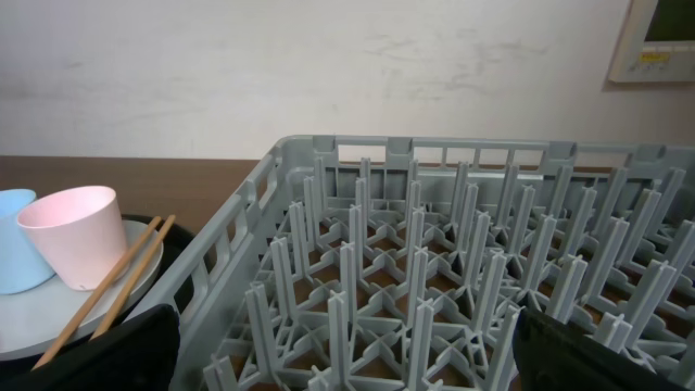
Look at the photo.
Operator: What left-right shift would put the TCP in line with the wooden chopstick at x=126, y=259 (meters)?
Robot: left: 0.217
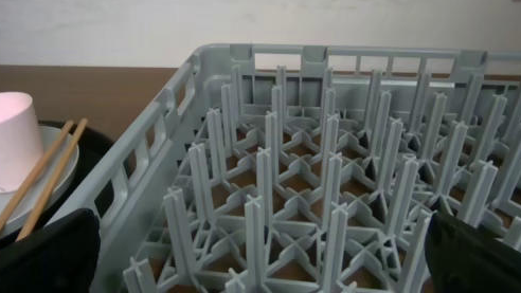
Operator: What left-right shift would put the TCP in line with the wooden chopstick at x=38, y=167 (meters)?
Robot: left: 0.223
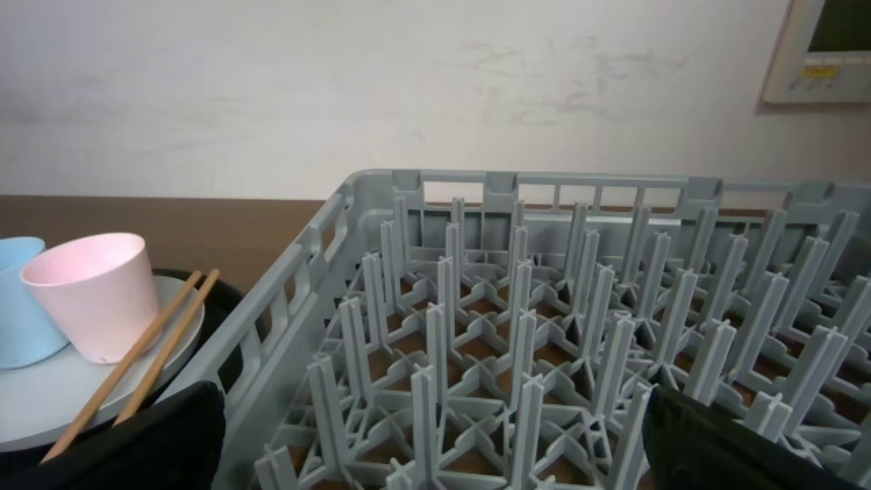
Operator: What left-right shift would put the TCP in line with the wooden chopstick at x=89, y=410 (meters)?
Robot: left: 0.218
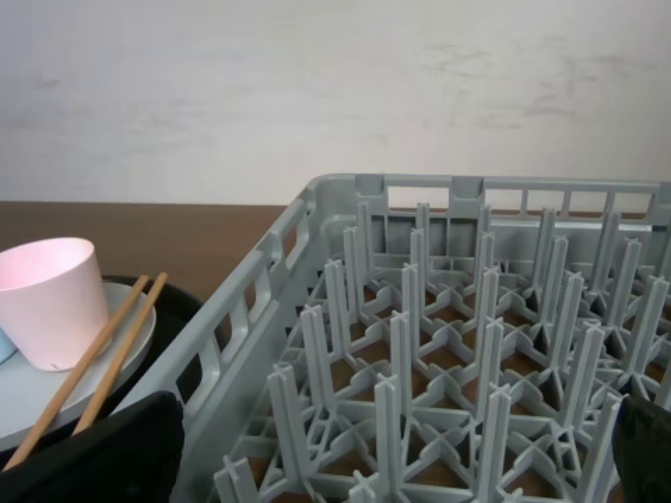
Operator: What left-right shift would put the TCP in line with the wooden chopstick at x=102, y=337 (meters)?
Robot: left: 0.223
